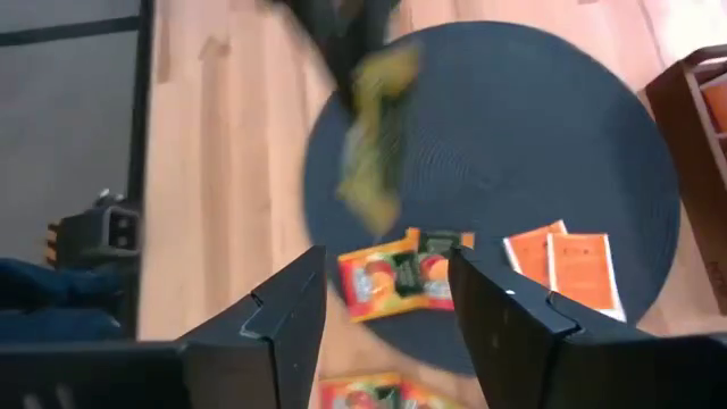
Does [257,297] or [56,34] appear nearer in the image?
[257,297]

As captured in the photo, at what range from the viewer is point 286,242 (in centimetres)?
37.6

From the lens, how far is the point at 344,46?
0.537 feet

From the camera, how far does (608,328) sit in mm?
62

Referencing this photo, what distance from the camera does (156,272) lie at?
375 millimetres

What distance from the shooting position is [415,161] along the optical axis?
15.33 inches

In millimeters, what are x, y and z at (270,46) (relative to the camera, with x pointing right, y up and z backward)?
(-107, 185, -435)

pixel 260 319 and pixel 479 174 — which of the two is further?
pixel 479 174

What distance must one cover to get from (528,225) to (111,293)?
1.389ft

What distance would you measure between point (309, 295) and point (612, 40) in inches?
19.27

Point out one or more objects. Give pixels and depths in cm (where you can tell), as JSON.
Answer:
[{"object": "red sachet", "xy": [395, 276], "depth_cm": 35.8}, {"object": "yellow sachet", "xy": [373, 136]}]

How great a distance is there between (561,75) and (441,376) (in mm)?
341

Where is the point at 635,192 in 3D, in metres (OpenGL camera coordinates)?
(0.275, 0.011, -0.369)

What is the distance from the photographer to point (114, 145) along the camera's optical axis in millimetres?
470

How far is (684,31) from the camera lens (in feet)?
1.35

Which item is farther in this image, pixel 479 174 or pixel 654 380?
pixel 479 174

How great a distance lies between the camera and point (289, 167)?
0.40m

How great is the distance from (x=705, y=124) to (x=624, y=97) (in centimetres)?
7.9
